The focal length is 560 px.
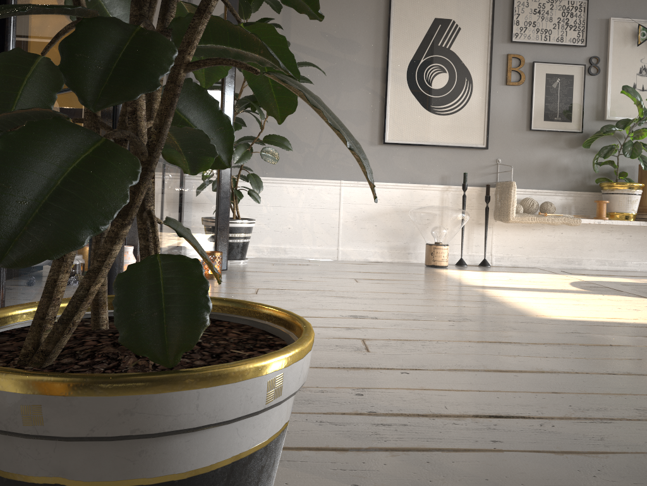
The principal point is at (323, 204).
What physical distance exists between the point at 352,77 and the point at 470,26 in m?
0.98

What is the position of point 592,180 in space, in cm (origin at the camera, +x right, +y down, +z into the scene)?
(210, -19, 435)

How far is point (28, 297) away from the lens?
4.35ft

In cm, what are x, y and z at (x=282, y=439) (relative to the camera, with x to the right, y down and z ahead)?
(-4, 23, 54)

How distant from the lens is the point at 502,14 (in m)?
4.29

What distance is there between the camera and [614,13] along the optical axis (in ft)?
14.3

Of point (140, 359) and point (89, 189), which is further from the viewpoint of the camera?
point (140, 359)

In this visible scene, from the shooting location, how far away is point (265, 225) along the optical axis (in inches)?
165

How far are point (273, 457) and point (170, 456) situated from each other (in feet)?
0.42

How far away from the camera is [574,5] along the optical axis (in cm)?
431

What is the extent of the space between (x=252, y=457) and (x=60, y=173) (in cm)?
29

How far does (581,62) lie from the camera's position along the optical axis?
4.34 metres

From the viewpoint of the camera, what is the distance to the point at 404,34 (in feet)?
13.9

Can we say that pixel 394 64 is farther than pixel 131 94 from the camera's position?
Yes

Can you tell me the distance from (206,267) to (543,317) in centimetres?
169

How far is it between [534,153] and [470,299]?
6.84ft

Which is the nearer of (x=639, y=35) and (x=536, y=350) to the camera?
(x=536, y=350)

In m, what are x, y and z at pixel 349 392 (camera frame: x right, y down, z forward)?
(0.06, 0.42, 1.26)

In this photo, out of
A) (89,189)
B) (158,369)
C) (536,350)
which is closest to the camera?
(89,189)

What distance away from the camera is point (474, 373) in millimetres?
1454

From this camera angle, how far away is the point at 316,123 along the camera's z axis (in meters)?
4.21

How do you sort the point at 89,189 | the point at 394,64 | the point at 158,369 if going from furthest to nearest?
the point at 394,64 > the point at 158,369 > the point at 89,189

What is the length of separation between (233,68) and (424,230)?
67.6 inches
